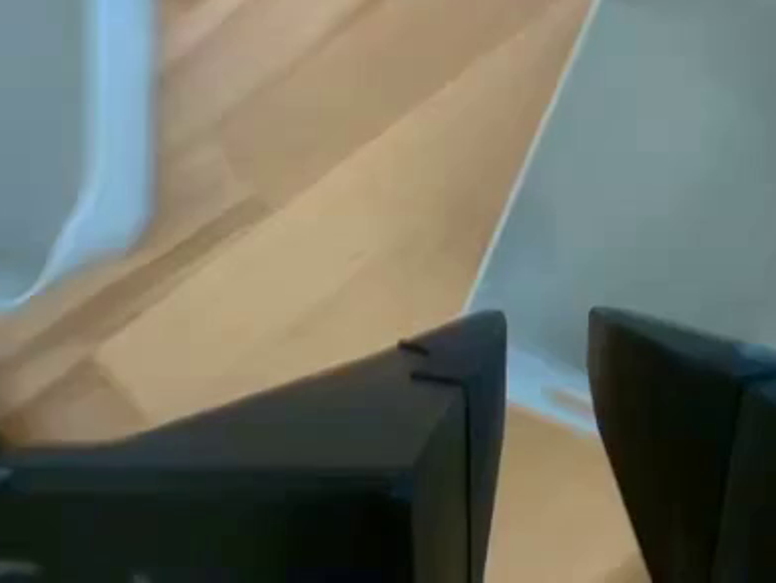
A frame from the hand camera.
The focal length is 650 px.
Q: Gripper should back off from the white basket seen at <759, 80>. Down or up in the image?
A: down
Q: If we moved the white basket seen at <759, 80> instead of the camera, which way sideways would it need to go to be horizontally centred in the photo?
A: left
